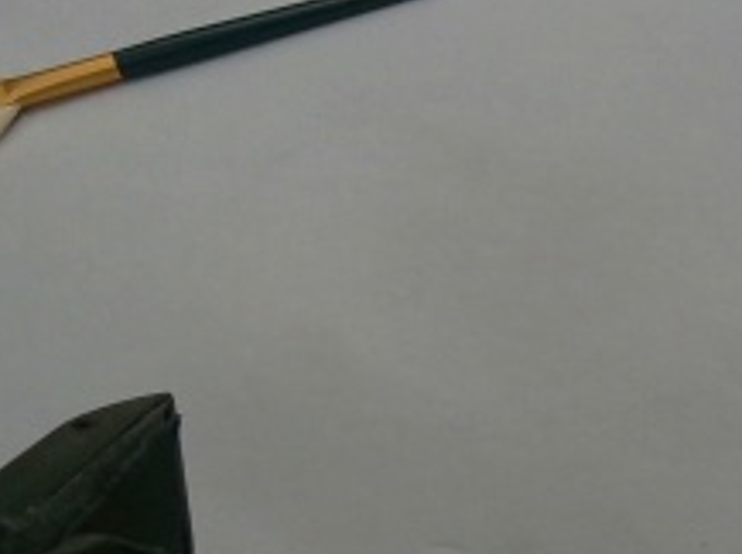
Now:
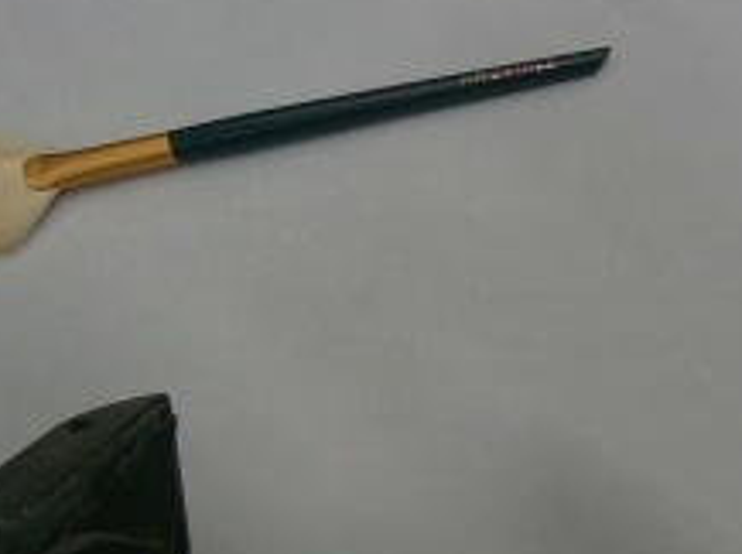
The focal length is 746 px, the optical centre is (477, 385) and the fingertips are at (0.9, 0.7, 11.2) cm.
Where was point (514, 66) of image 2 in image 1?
out of view
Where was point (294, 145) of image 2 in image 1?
[219, 59]
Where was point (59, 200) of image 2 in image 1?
[21, 115]
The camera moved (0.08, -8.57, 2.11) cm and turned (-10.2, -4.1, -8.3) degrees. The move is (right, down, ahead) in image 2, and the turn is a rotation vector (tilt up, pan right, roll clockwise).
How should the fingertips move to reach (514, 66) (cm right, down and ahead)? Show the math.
Match in image 1: out of view, so can't triangulate
Depth by eye ≈ 18.3 cm
Right of the camera = (x − centre x) × depth ÷ focal length = (514 − 477) × 18.3 ÷ 746 = 0.9 cm
Down from the camera = (y − centre y) × depth ÷ focal length = (66 − 385) × 18.3 ÷ 746 = -7.8 cm
From the fingertips = (right, down, depth) − fingertips = (0.9, -7.8, 18.3) − (0.9, 0.7, 11.2) = (0.0, -8.5, 7.1) cm
Between the fingers? no
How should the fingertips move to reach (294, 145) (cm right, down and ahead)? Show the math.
Match in image 1: (219, 59)
Lens distortion: small
With the camera's turn undone = (219, 59) rotated by (10.2, 4.1, 8.3) degrees = (317, -139)
Disparity in y = -139 − 145 = -284 px
Pixels from centre = -139 − 385 = -524 px
Depth = (focal length × move down − pixels from centre × move ahead) ÷ disparity = (746 × (-8.57) − (-524) × 2.11) ÷ (-284) = (-6393.22 − (-1105.64)) ÷ (-284) = -5287.58 ÷ (-284) = 18.6 cm
Right of the camera = (x − centre x) × depth ÷ focal length = (294 − 477) × 18.6 ÷ 746 = -4.6 cm
Down from the camera = (y − centre y) × depth ÷ focal length = (145 − 385) × 18.6 ÷ 746 = -6.0 cm
From the fingertips = (right, down, depth) − fingertips = (-4.6, -6.0, 18.6) − (0.9, 0.7, 11.2) = (-5.5, -6.7, 7.4) cm
Between the fingers? no
